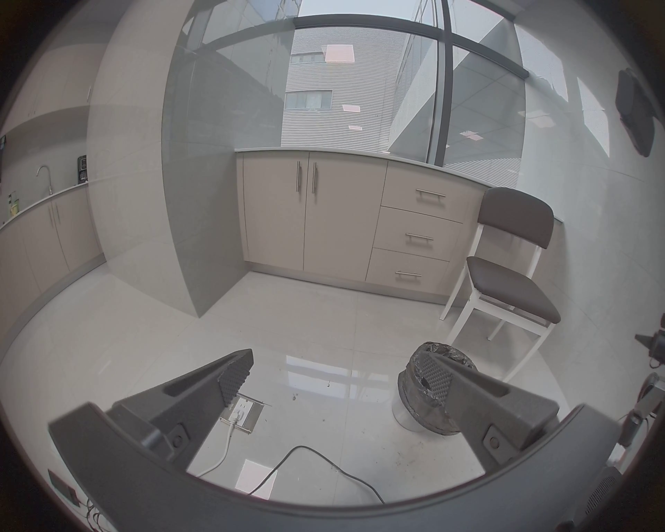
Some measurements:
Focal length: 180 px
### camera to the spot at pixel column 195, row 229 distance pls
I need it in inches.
26.1 in

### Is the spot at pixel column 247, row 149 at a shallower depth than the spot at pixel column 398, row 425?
no

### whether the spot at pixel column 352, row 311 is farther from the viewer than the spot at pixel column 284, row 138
no

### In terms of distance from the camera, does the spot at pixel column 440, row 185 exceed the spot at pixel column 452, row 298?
no

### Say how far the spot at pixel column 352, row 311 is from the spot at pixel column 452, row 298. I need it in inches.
22.4 in

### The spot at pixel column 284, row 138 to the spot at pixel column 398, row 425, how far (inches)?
71.5 in

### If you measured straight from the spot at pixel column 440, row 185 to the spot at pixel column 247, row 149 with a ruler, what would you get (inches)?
38.9 in

